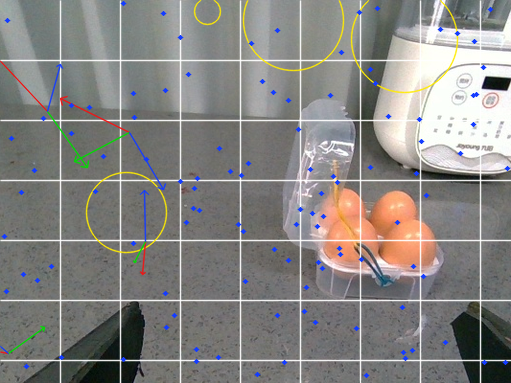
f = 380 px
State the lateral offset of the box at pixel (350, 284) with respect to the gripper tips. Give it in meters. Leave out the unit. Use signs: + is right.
0.058
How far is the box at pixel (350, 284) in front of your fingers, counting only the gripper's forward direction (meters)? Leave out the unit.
0.163
